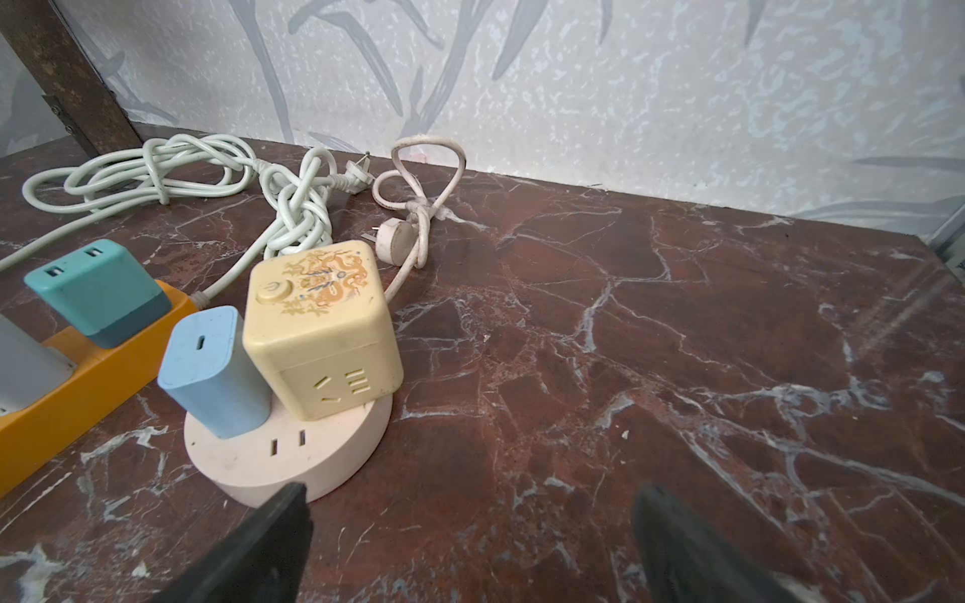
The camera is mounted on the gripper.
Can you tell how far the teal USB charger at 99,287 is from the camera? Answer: Depth: 18.9 centimetres.
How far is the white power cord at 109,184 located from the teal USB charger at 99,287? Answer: Close to 24.6 centimetres.
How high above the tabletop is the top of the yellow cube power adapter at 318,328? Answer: It reaches 9.0 centimetres.
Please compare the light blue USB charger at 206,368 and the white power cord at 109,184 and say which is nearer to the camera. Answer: The light blue USB charger is closer.
